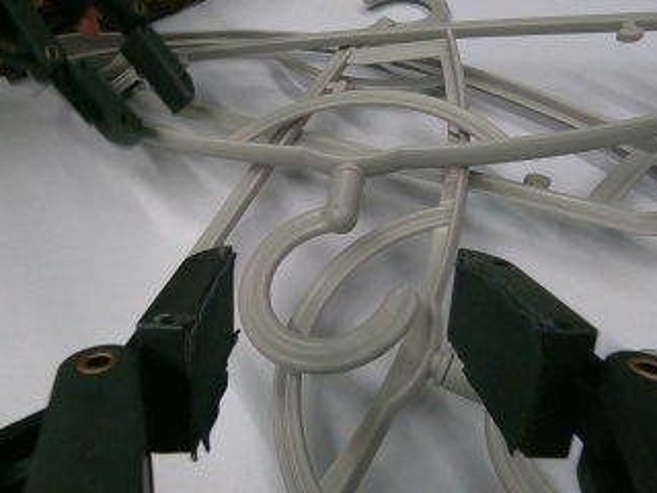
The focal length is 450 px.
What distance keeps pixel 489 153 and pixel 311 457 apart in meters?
0.133

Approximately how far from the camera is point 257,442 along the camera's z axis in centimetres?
15.9

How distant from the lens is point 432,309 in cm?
16.1

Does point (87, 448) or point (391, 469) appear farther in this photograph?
point (391, 469)

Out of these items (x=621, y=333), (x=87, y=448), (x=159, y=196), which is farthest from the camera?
(x=159, y=196)

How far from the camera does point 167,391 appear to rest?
0.069 meters

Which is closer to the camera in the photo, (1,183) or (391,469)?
(391,469)

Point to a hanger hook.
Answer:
(327, 356)

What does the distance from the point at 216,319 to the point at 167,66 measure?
6.88 inches

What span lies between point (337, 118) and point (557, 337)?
20.7 cm

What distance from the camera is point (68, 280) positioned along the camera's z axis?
0.680 feet

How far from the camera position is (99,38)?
0.277m

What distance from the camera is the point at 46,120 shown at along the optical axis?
0.282 meters

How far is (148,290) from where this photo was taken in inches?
7.88

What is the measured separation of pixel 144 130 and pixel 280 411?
14.3cm

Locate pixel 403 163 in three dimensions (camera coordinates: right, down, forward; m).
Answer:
(0.030, -0.034, 0.185)

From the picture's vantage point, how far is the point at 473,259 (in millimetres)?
96

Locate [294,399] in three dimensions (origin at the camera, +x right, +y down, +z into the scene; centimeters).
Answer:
(-1.2, 5.4, 15.6)
